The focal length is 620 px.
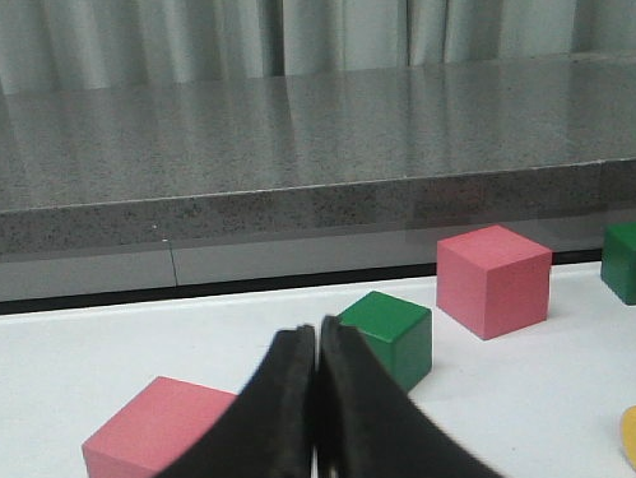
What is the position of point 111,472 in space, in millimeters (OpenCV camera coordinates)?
(-99, 111, 304)

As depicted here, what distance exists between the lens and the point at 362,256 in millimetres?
560

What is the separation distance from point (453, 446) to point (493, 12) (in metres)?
1.151

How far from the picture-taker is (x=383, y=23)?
105.8 centimetres

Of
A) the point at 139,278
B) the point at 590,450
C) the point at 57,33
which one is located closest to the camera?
the point at 590,450

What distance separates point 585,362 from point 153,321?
338mm

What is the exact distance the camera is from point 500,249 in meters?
0.470

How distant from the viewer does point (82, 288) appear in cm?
56.4

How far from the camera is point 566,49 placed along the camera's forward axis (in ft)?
3.564

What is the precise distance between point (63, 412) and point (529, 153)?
43.2 centimetres

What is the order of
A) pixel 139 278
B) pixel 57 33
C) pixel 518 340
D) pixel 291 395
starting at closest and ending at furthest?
1. pixel 291 395
2. pixel 518 340
3. pixel 139 278
4. pixel 57 33

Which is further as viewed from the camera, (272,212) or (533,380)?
(272,212)

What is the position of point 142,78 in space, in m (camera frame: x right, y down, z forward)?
(-0.316, -0.289, 1.119)

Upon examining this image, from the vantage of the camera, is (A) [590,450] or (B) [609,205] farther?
(B) [609,205]

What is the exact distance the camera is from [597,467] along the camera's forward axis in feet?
1.157

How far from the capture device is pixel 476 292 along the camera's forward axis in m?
0.461

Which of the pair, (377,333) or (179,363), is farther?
(179,363)

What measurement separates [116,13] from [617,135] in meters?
0.823

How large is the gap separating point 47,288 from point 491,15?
0.883 m

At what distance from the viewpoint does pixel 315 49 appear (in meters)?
1.087

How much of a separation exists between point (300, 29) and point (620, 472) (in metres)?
0.884

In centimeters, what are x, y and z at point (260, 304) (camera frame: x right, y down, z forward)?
(-5.0, 5.7, 54.6)

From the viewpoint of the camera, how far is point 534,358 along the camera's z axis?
445 millimetres
